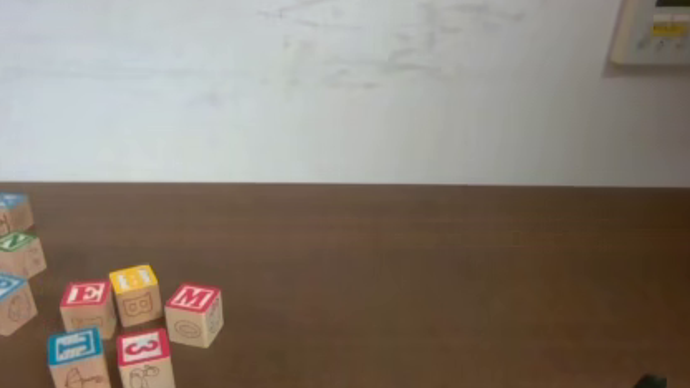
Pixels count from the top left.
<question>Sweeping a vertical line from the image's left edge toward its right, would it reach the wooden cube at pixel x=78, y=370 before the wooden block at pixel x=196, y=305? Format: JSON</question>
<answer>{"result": "yes"}</answer>
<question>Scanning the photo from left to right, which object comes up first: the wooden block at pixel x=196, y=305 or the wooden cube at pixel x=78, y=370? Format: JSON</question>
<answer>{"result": "the wooden cube"}</answer>
